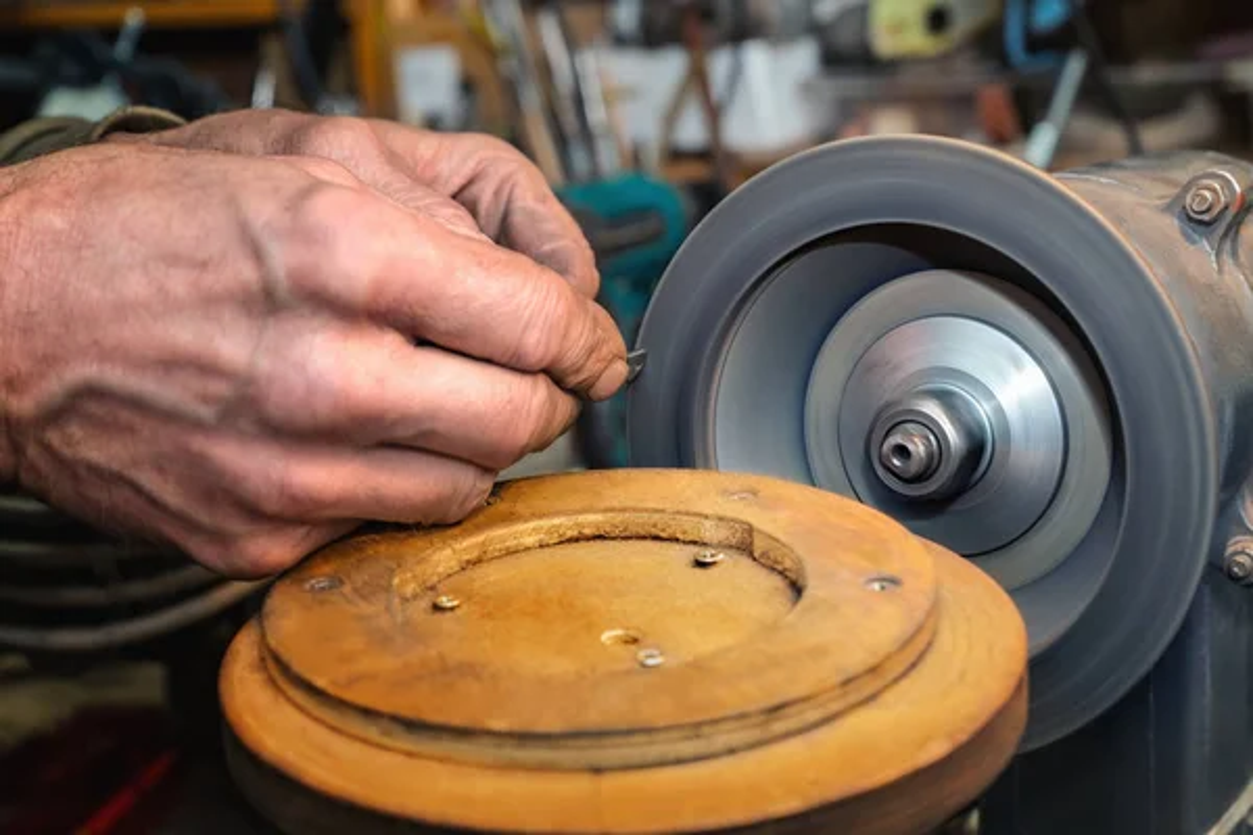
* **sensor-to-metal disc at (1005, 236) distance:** 0.544 metres
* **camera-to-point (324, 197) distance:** 0.480 metres
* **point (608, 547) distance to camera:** 0.530 metres
